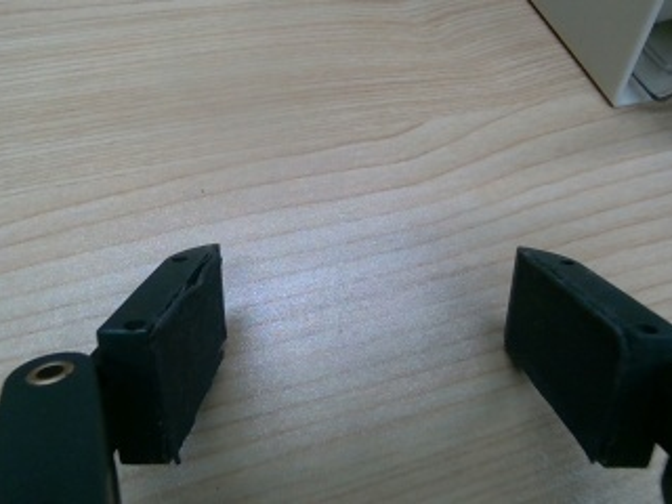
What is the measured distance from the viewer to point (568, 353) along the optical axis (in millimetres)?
71

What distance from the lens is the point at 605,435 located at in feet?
0.209

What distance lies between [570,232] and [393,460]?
76mm

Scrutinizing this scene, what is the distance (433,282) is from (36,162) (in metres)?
0.115

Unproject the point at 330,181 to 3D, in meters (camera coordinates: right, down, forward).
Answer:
(-0.002, -0.020, 0.128)

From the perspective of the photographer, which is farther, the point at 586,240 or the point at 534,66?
the point at 534,66

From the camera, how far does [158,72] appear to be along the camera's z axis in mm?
147

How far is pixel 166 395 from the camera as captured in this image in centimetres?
6.4

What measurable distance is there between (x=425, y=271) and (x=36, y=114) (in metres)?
0.125

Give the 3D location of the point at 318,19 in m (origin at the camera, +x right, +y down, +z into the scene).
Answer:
(-0.006, -0.084, 0.164)

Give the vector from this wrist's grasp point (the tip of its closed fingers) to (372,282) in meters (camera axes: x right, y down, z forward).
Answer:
(0.002, 0.001, 0.000)

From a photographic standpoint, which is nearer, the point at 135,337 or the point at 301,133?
the point at 135,337

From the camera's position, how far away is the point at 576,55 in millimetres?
156

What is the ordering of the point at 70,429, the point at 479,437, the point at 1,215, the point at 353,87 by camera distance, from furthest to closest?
the point at 353,87, the point at 1,215, the point at 479,437, the point at 70,429

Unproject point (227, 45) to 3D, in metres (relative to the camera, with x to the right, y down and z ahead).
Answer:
(-0.037, -0.071, 0.155)

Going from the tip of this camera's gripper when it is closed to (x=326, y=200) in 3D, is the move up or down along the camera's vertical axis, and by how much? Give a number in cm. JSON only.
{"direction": "up", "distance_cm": 2.1}

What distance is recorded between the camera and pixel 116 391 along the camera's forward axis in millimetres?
63

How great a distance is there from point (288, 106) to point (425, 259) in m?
0.065

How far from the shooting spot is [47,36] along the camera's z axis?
0.154 metres

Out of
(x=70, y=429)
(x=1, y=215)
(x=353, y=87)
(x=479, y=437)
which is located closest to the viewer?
(x=70, y=429)

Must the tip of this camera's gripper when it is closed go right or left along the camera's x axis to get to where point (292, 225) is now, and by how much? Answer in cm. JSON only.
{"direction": "left", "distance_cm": 1.8}

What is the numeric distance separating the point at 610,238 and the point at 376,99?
0.256 ft

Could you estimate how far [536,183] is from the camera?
0.131m

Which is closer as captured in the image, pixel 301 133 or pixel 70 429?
pixel 70 429

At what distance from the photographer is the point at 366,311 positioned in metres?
0.109

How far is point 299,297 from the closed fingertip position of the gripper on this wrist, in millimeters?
17
